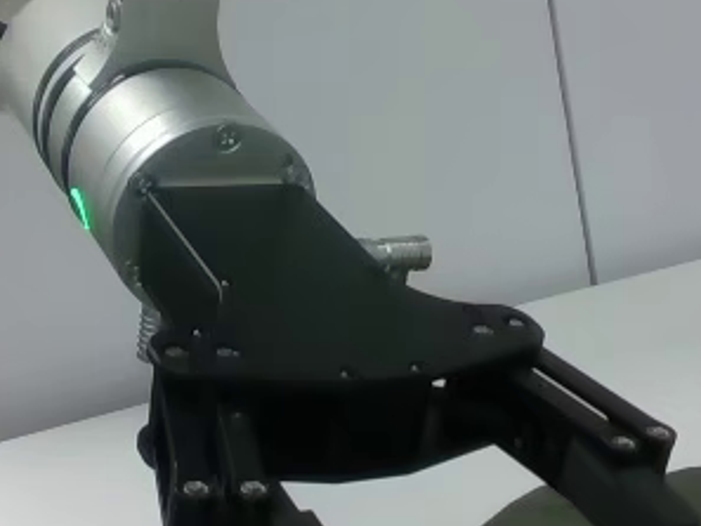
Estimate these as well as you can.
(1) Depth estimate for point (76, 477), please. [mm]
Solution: 714mm from the camera.
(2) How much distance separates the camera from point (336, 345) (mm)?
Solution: Around 298mm.
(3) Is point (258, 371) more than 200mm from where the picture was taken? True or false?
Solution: True.
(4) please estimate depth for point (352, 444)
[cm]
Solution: Point (352, 444) sits about 29.7cm away.
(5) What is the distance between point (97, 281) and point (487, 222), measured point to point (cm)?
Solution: Straight line: 22.9cm.
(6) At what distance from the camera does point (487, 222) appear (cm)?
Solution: About 84.3cm from the camera.
